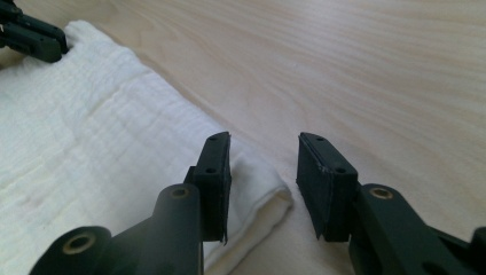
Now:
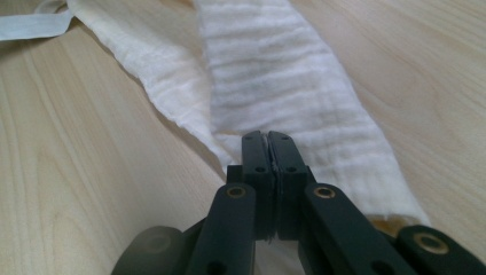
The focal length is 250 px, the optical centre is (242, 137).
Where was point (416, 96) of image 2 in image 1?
[235, 93]
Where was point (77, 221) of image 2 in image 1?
out of view
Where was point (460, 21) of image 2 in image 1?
[279, 25]
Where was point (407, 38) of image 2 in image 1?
[238, 47]
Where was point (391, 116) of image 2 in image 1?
[213, 113]
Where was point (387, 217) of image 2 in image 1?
hidden
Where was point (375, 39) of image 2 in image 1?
[214, 54]
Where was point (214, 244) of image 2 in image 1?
on the gripper
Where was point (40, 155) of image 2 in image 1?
out of view
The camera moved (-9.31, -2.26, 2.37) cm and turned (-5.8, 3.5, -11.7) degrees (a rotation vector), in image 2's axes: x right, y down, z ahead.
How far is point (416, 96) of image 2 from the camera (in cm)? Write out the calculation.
Same point in image 1: (235, 93)
Lens distortion: small
Without the rotation = (235, 93) rotated by (5.8, -3.5, 11.7) degrees = (231, 64)
Shift in x = 231 - 416 = -185 px
Pixels from centre = 231 - 242 = -11 px
Depth = (focal length * move right - pixels from centre * move ahead) / shift = (250 * (-9.31) - (-11) * 2.37) / (-185) = (-2327.5 - (-26.07)) / (-185) = -2301.43 / (-185) = 12.4 cm
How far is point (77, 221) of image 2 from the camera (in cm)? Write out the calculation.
Same point in image 1: out of view, so can't triangulate
Depth by eye: about 11.6 cm
